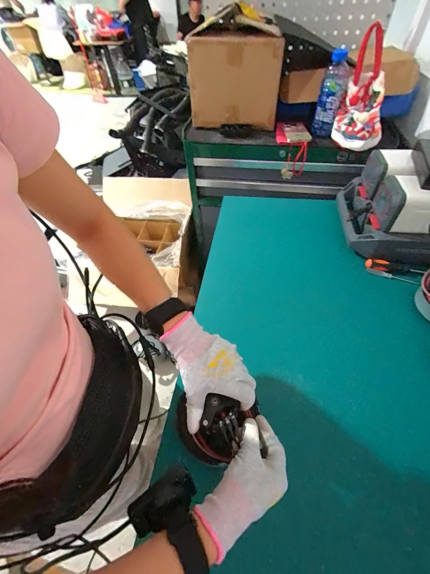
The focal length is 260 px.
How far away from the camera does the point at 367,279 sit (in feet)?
2.050

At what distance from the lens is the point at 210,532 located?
24.7 cm

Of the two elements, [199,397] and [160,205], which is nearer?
[199,397]

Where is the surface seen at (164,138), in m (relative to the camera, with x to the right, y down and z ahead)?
(-0.289, -0.850, 1.460)

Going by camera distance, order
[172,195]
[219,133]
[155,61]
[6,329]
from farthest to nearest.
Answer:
[155,61]
[172,195]
[219,133]
[6,329]

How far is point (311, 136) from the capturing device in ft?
2.540

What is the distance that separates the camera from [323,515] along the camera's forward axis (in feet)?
1.386

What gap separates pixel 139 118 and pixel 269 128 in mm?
1114

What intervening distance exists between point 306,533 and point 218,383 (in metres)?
0.317

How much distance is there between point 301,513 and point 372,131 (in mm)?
913

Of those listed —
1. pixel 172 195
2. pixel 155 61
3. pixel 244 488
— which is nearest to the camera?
pixel 244 488

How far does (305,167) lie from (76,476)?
92.3 centimetres

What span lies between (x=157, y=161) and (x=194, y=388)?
1686 mm

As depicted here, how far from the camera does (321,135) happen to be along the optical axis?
0.797 metres

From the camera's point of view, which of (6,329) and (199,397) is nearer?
(6,329)

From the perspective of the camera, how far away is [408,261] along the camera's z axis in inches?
22.88

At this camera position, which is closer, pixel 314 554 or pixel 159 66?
pixel 314 554

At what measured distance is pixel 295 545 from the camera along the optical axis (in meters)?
0.405

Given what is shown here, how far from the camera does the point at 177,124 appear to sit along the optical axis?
4.546 feet

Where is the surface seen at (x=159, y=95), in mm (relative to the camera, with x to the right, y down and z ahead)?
(-315, -1102, 1460)

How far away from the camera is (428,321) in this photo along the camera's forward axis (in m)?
0.507

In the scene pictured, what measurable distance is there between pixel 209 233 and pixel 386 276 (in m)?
0.700

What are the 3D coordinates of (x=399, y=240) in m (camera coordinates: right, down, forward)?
(0.423, -0.105, 0.574)
